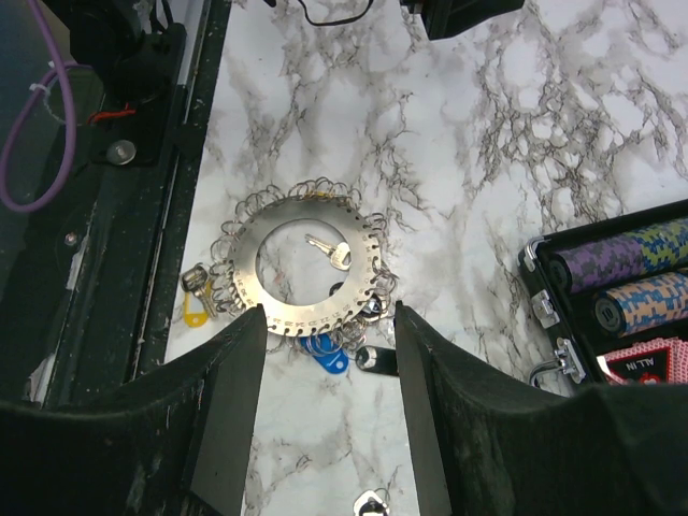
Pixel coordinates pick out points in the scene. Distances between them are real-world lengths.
The vector from point (x=612, y=355) to point (x=208, y=415) has a length of 0.356 metres.
Looking at point (x=15, y=337) and point (x=291, y=28), what sits nearer the lens is point (x=15, y=337).
For point (x=662, y=79) versus point (x=407, y=200), closer to the camera is point (x=407, y=200).
The distance between the lens and point (x=612, y=355) is 0.342 metres.
